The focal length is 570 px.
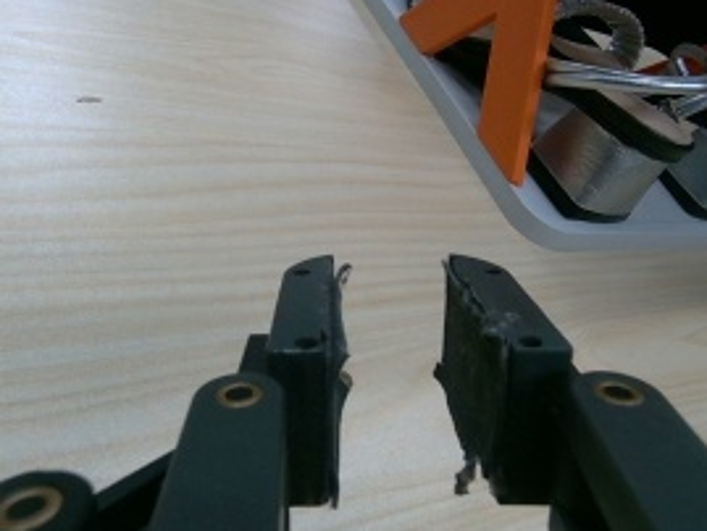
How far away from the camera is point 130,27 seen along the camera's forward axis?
25.3cm

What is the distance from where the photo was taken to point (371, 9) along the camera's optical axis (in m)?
0.376

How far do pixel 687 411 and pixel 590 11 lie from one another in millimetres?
307

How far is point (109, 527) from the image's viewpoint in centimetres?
6.1

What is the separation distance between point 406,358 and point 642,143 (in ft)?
0.502

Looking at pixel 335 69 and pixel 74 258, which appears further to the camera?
pixel 335 69

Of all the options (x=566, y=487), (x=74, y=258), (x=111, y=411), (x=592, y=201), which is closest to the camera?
(x=566, y=487)

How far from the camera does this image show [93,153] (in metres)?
0.197

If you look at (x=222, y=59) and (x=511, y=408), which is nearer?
(x=511, y=408)

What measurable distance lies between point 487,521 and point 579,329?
0.353 ft

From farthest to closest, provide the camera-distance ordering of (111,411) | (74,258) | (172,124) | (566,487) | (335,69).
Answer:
(335,69), (172,124), (74,258), (111,411), (566,487)

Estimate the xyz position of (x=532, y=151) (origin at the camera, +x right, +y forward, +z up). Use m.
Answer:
(0.093, 0.298, 0.060)

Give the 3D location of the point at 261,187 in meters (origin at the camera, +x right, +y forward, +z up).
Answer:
(-0.036, 0.221, 0.030)

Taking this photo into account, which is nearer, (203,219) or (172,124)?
(203,219)

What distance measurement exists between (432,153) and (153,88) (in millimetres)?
136

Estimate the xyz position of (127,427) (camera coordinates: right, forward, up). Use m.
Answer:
(-0.057, 0.144, -0.041)

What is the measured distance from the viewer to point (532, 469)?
7.7 centimetres

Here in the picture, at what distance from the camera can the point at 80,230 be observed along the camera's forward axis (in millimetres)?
175

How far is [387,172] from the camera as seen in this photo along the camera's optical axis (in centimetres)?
26.3

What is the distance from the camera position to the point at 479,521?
16.8 cm

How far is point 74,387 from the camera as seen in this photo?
14.5 cm

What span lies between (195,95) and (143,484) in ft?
0.675
